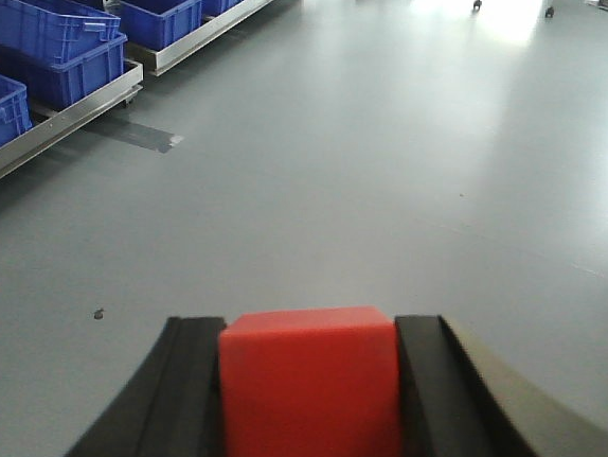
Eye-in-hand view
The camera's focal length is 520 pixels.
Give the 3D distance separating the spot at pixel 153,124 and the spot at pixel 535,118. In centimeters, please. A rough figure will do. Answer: 163 cm
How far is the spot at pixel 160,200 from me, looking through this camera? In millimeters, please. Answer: 1766 mm
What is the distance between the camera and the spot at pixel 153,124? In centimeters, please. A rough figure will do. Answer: 216 cm
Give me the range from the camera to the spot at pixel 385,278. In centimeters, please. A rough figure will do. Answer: 150 cm
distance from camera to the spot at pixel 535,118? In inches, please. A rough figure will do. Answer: 89 in
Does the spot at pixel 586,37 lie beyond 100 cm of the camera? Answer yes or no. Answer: yes
